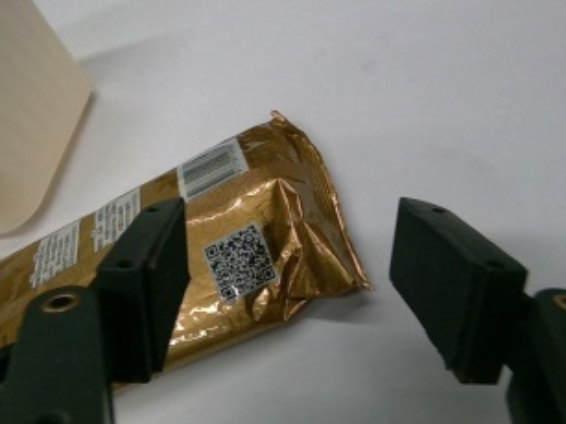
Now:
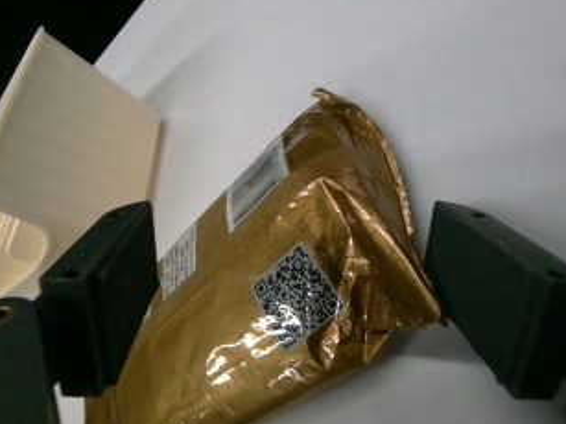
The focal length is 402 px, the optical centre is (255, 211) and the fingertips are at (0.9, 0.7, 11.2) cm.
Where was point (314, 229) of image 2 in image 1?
[267, 215]
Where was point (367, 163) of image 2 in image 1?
[311, 176]
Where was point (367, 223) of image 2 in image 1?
[307, 219]
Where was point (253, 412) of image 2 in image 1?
[183, 350]
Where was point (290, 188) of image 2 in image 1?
[250, 180]
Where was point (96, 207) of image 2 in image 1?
[16, 151]
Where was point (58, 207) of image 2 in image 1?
out of view
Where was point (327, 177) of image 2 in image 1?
[284, 179]
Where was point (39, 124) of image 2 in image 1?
out of view
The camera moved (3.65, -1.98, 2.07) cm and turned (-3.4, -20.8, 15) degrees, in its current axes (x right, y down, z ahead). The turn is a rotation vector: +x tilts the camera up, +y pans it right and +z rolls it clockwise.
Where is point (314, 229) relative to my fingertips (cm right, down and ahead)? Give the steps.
Same point in image 1: (267, 215)
Lens distortion: small
With the camera's turn undone = (267, 215) rotated by (3.4, 20.8, -15) degrees = (417, 167)
Disparity in x = 417 - 314 = 103 px
Pixels from centre = 417 - 255 = 162 px
Depth = (focal length * move right - pixels from centre * move ahead) / disparity = (402 * 3.65 - 162 * 2.07) / 103 = (1467.3 - 335.34) / 103 = 1131.96 / 103 = 11.0 cm
Right of the camera = (x - centre x) * depth / focal length = (314 - 255) * 11.0 / 402 = 1.6 cm
Down from the camera = (y - centre y) * depth / focal length = (229 - 211) * 11.0 / 402 = 0.5 cm
Offset = (right, down, depth) - fingertips = (1.6, 0.5, 11.0) - (0.9, 0.7, 11.2) = (0.7, -0.2, -0.2) cm
If I closed now, would that point be between the fingertips? yes
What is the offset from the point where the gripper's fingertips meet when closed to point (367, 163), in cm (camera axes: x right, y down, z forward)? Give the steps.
Same point in image 1: (311, 176)
Lens distortion: small
With the camera's turn undone = (311, 176) rotated by (3.4, 20.8, -15) degrees = (458, 110)
Disparity in x = 458 - 367 = 91 px
Pixels from centre = 458 - 255 = 203 px
Depth = (focal length * move right - pixels from centre * move ahead) / disparity = (402 * 3.65 - 203 * 2.07) / 91 = (1467.3 - 420.21) / 91 = 1047.09 / 91 = 11.5 cm
Right of the camera = (x - centre x) * depth / focal length = (367 - 255) * 11.5 / 402 = 3.2 cm
Down from the camera = (y - centre y) * depth / focal length = (163 - 211) * 11.5 / 402 = -1.4 cm
Offset = (right, down, depth) - fingertips = (3.2, -1.4, 11.5) - (0.9, 0.7, 11.2) = (2.3, -2.1, 0.3) cm
If I closed now, would that point be between the fingertips? no
